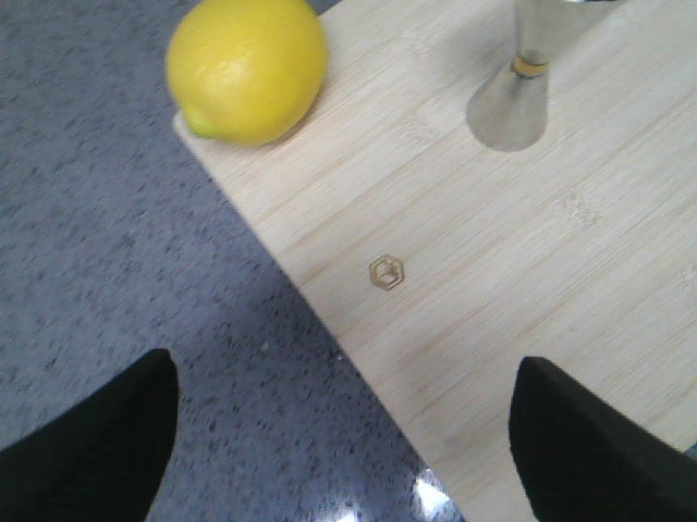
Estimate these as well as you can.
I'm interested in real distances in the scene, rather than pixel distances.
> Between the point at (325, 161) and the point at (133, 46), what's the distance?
146 mm
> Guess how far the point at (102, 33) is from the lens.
Looks like 327 mm.
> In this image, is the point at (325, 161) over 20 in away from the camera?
no
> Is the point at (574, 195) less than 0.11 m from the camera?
no
